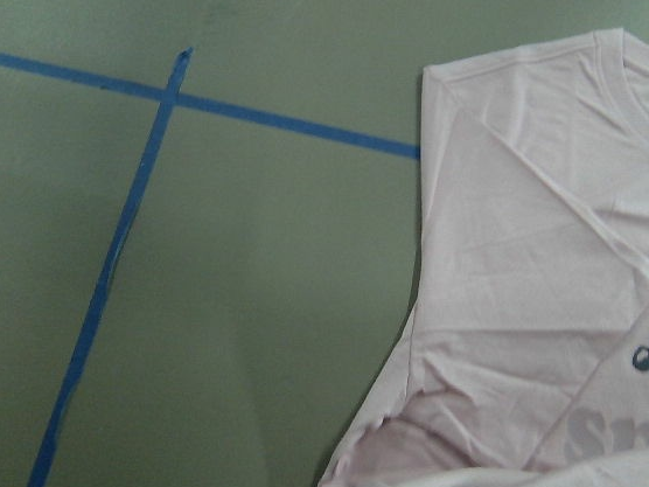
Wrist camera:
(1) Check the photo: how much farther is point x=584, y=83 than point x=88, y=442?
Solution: 6.8cm
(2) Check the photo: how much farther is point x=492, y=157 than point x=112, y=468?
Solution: 5.4cm
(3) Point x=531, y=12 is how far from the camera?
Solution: 41.6cm
